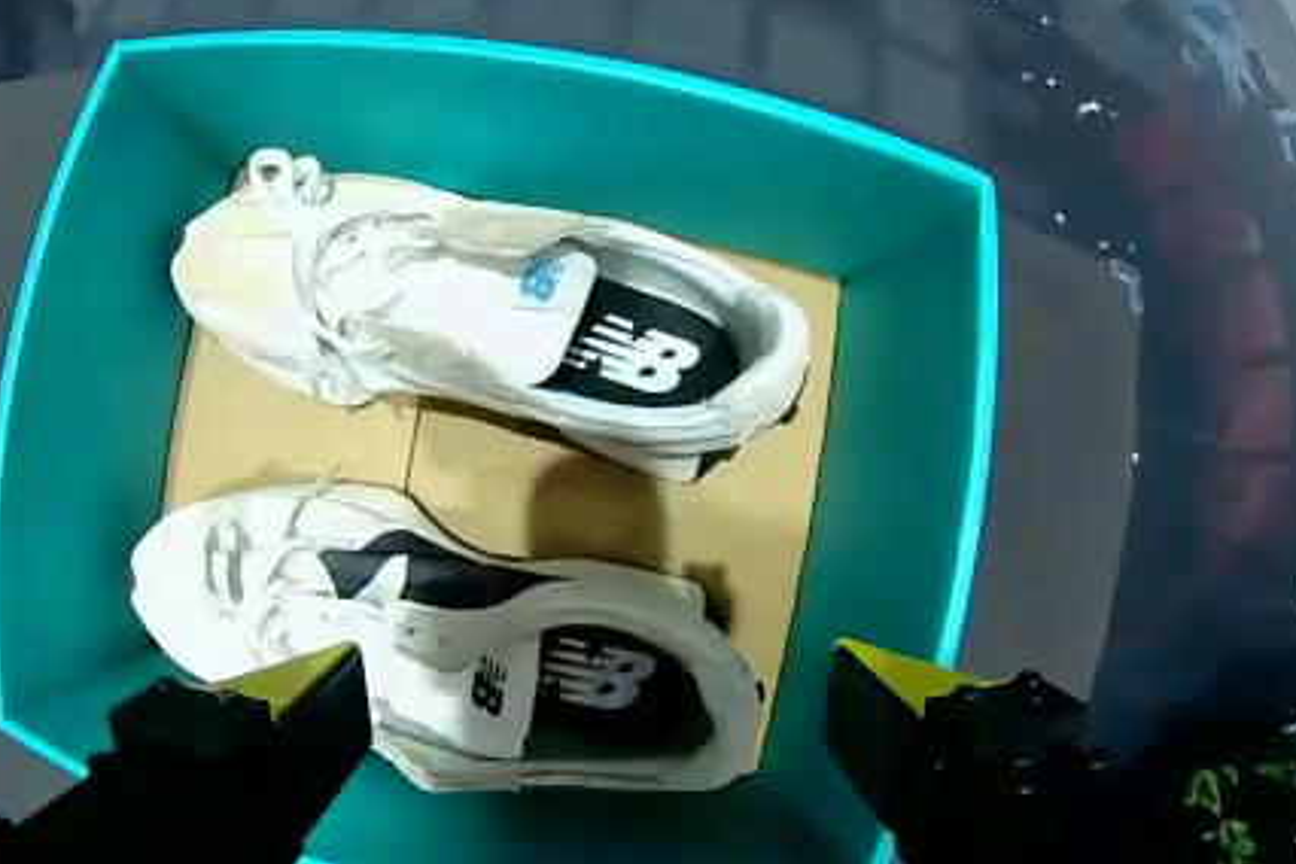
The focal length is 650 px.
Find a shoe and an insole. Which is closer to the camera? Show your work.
Shoe: pixel (357, 287), depth ≈ 22.6 cm
Insole: pixel (640, 348), depth ≈ 25.8 cm
Compare the depths: 22.6 < 25.8
Closer: shoe
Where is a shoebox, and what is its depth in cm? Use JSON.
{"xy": [838, 530], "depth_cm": 30.0}
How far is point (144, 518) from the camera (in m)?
0.282
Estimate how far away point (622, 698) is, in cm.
26.7
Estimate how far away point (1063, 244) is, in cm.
36.7
